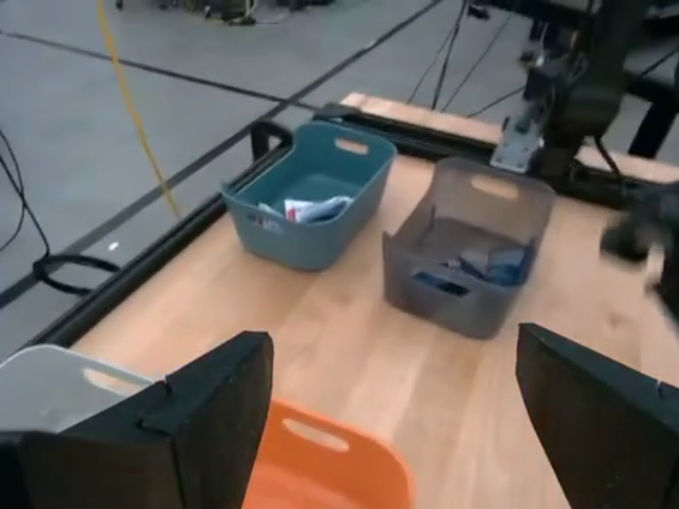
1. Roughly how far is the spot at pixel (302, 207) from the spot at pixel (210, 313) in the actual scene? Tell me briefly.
~181mm
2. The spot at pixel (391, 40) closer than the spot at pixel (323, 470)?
No.
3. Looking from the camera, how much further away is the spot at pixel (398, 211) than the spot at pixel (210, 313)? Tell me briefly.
By about 143mm.
